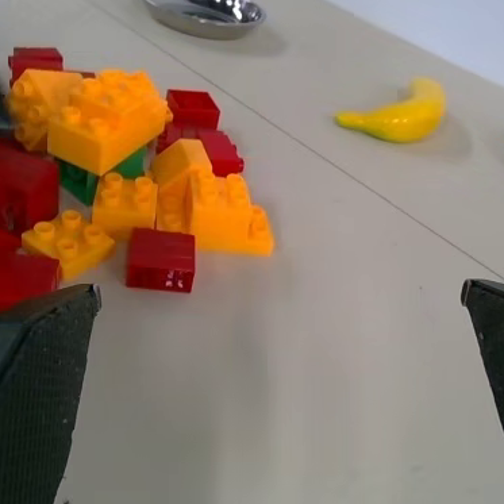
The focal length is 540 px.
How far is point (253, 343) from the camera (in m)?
0.24
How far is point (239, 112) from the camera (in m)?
0.42
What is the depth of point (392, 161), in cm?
42.5
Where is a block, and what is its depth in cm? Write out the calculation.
Pixel: (73, 241)
Endpoints: (41, 222), (95, 264)
Span in the image = sqrt((95 - 41)^2 + (264 - 222)^2) = 68 px
Physical span ≈ 3.1 cm
Distance from the camera = focal length * physical span / span in the image = 540 * 3.1 / 68 = 24.6 cm
